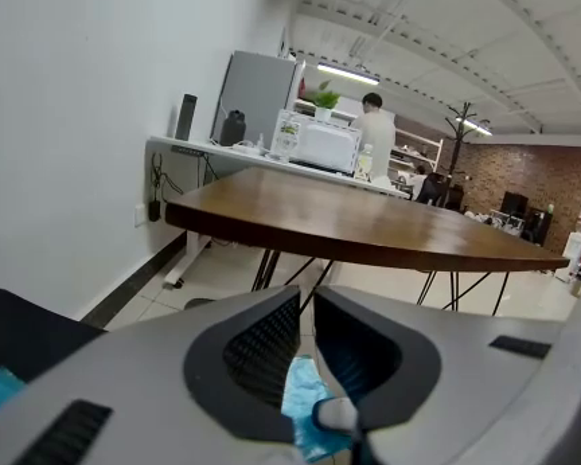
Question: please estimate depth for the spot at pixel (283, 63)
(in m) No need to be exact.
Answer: ~1.11 m

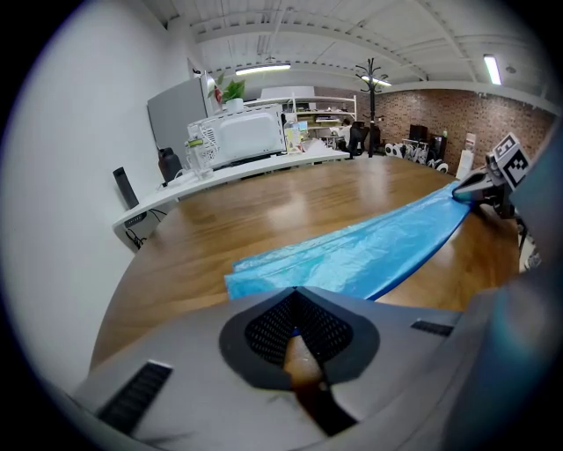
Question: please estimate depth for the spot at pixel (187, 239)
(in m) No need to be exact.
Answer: ~0.20 m

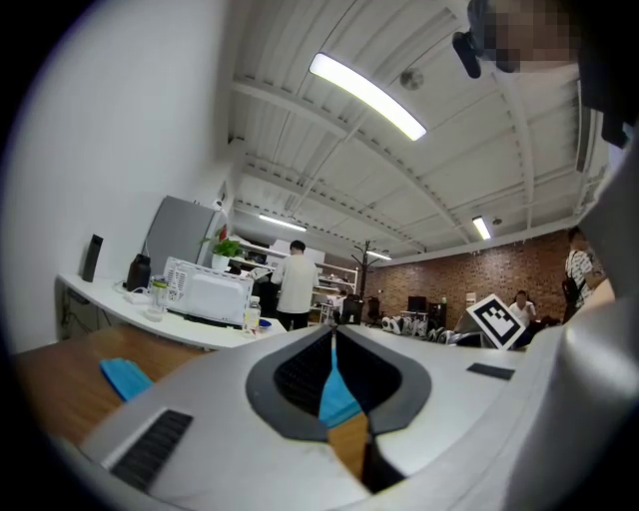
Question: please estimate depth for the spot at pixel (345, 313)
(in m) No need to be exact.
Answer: ~3.08 m

